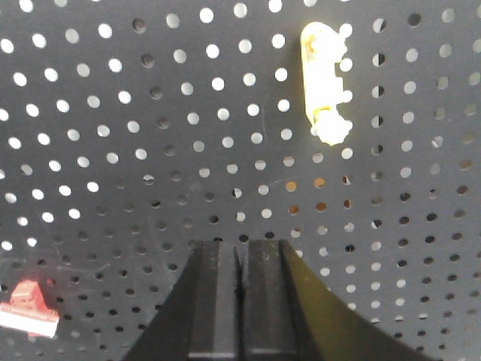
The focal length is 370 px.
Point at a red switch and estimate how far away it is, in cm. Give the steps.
Position in the image: (29, 310)
Opposite edges: (9, 300), (59, 316)
Apparent size = sqrt((59 - 9)^2 + (316 - 300)^2) = 52 px
Real size: about 3.2 cm
Distance = focal length * real size / apparent size = 370 * 3.2 / 52 = 22.8 cm
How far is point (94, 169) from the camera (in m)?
0.21
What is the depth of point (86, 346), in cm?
26.8
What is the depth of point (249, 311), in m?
0.08
